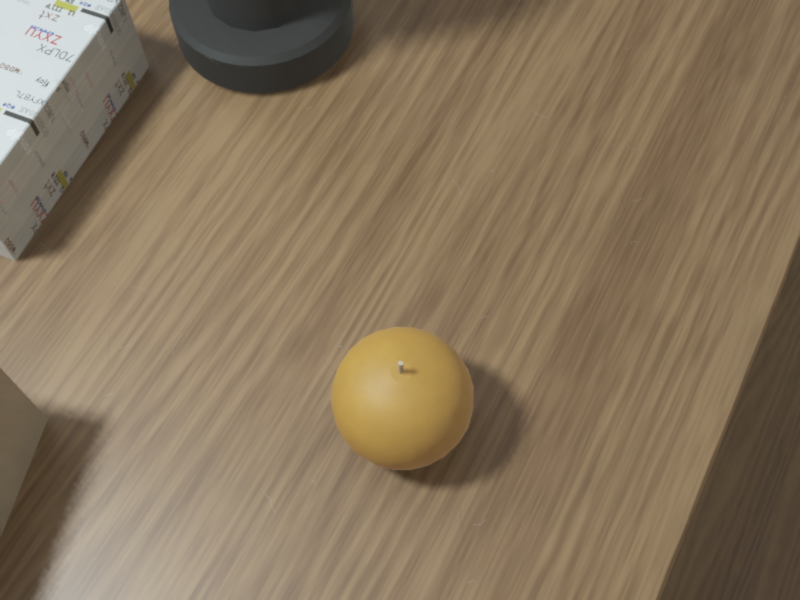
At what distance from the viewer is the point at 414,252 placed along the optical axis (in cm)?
60.6

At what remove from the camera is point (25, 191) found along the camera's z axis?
1.948ft

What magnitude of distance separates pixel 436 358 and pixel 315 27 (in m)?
0.260

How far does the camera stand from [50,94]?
0.585m

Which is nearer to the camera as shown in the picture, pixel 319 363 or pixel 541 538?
pixel 541 538

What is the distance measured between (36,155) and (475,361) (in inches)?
11.24

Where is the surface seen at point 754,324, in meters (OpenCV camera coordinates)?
(0.205, 0.014, 0.579)

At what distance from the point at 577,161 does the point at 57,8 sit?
1.104 ft

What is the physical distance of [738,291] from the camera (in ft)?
1.932

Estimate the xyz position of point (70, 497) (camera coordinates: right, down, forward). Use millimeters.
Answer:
(-178, 107, 540)

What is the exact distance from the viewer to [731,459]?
1408 millimetres

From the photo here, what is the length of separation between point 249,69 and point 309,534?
0.976 feet

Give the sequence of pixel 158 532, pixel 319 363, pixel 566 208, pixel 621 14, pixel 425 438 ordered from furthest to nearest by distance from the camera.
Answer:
pixel 621 14
pixel 566 208
pixel 319 363
pixel 158 532
pixel 425 438

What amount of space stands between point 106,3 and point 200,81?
0.081 meters

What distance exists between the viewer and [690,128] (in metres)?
0.645

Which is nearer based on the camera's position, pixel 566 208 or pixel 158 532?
pixel 158 532

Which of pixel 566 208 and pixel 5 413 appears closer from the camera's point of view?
pixel 5 413

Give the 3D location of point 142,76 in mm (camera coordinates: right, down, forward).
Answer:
(-173, -150, 674)

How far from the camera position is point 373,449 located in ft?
1.641

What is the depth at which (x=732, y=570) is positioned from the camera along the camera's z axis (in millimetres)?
1337

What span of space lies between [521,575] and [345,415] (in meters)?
0.124

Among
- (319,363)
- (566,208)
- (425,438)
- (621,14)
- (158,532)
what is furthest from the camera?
(621,14)

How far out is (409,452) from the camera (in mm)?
497
